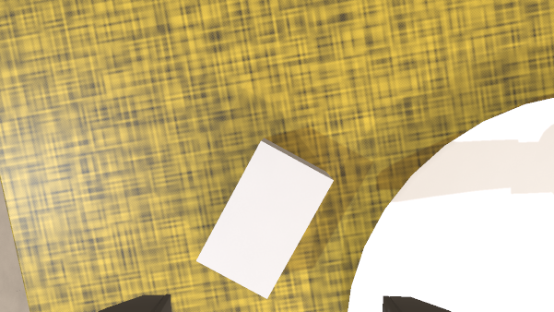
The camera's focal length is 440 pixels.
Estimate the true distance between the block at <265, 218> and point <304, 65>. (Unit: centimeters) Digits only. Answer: 8.9
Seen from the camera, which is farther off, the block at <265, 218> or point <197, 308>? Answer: point <197, 308>
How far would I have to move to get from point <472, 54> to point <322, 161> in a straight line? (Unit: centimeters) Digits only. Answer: 10.1
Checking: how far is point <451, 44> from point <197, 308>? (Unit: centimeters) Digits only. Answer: 20.9
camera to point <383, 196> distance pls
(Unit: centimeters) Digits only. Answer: 25.2
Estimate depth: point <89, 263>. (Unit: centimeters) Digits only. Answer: 25.8
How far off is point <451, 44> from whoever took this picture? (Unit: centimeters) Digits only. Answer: 24.5
